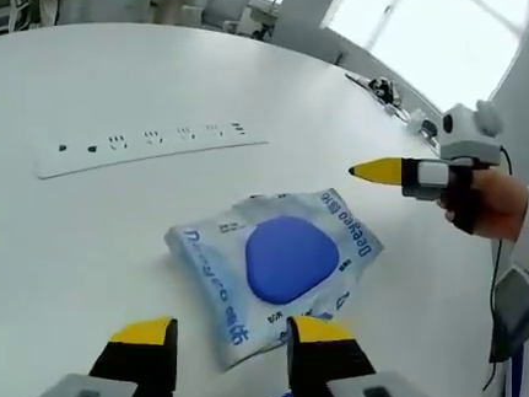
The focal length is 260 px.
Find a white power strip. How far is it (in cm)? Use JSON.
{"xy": [59, 157], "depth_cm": 21.4}
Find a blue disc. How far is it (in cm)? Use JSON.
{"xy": [291, 256], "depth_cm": 22.3}
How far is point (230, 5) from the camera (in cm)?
217.4
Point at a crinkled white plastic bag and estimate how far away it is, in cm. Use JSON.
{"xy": [209, 245], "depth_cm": 19.3}
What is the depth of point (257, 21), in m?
2.260
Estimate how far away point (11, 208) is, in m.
0.163
